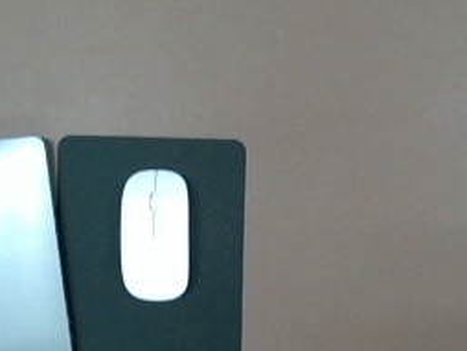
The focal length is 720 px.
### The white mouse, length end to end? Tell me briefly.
My estimate is 114 mm.

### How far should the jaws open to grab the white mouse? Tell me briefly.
59 mm or so.

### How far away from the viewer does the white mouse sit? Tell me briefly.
I'd say 615 mm.

